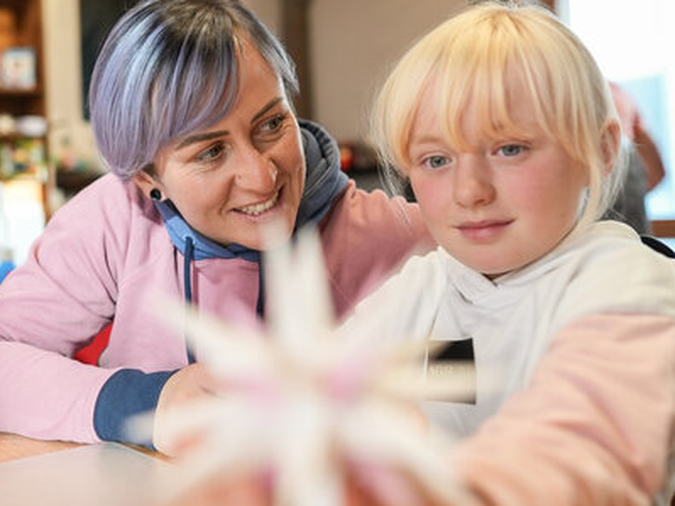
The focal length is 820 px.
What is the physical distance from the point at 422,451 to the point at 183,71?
721mm

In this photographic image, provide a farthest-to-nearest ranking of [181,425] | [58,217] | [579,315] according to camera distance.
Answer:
[58,217] → [579,315] → [181,425]

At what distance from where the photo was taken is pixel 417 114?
2.50ft

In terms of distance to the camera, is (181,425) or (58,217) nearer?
(181,425)

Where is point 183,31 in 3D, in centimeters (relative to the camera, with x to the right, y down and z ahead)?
(-18, -26, 94)

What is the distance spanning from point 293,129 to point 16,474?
0.57m

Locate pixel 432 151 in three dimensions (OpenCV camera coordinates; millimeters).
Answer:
(85, -93, 756)

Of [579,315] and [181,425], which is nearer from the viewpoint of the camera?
[181,425]

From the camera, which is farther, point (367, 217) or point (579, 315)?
point (367, 217)

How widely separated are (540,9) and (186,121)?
1.33 ft

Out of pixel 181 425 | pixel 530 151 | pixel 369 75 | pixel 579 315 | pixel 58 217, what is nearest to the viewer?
pixel 181 425

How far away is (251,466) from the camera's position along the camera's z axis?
0.30 metres

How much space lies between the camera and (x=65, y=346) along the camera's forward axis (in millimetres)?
1049

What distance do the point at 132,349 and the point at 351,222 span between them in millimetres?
354

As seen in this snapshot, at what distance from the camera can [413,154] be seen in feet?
2.53

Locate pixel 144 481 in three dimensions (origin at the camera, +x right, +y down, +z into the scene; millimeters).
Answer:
(-152, 179, 638)

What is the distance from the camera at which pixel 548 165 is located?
0.72 m

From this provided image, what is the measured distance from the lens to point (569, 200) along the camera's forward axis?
2.42ft

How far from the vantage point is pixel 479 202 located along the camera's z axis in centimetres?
72

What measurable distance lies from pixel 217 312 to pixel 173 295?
0.21ft

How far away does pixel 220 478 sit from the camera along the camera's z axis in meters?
0.31

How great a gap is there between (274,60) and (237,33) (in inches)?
3.1

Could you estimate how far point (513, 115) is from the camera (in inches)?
28.1
